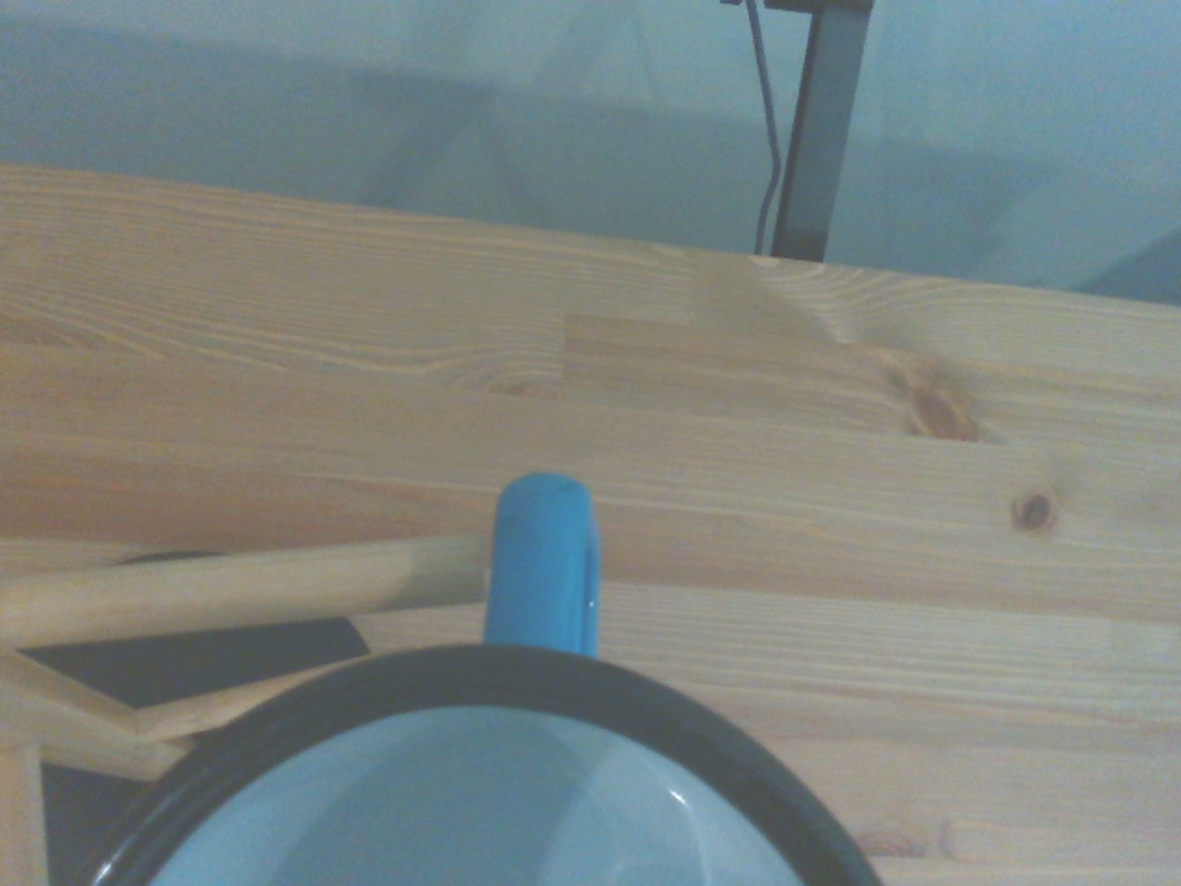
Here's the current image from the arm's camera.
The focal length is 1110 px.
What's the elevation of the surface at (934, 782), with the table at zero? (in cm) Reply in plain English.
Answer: Relative to the table, the height of the surface at (934, 782) is 0.0 cm.
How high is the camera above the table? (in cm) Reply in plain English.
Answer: The lens's height over the table is 45.8 cm.
